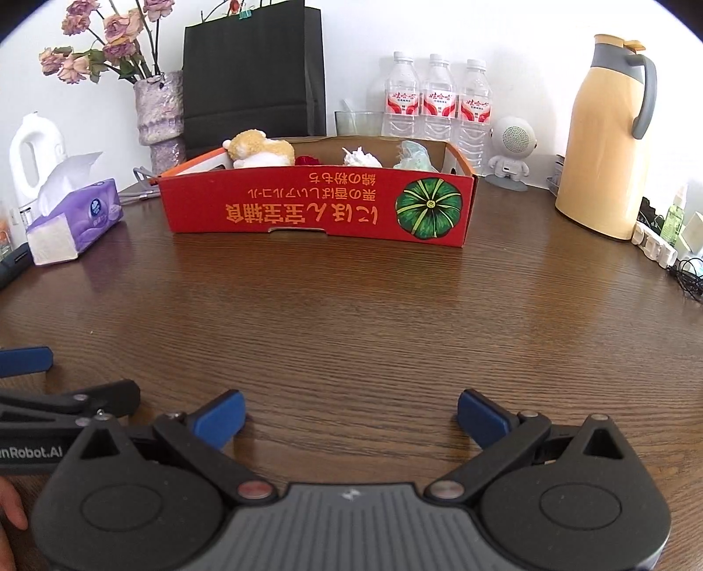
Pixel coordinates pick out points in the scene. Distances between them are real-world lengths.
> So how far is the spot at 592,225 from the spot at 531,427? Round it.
That's roughly 43 centimeters.
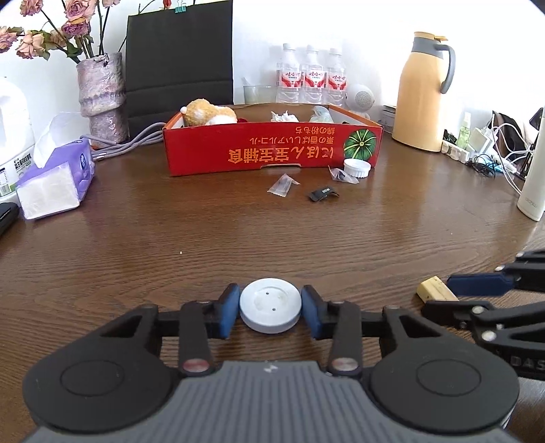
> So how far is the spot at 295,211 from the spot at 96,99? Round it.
That's roughly 54 centimeters.
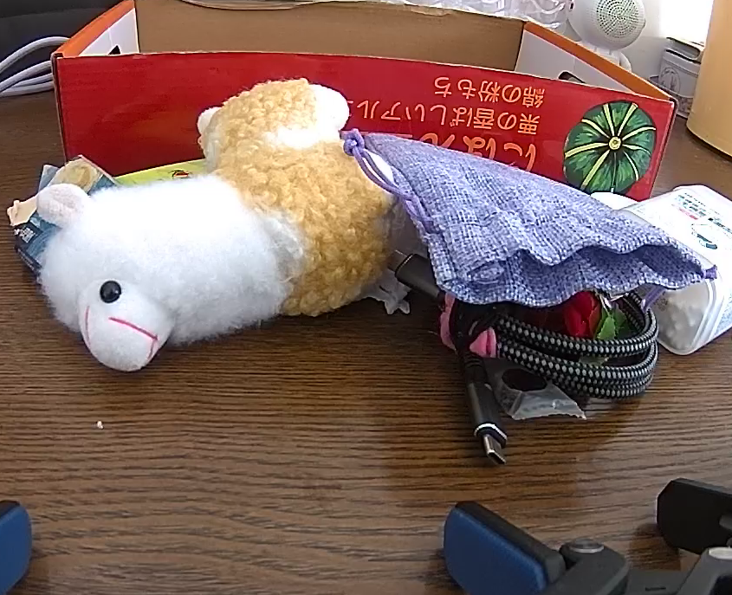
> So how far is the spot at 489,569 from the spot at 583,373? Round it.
That's roughly 9 centimeters.
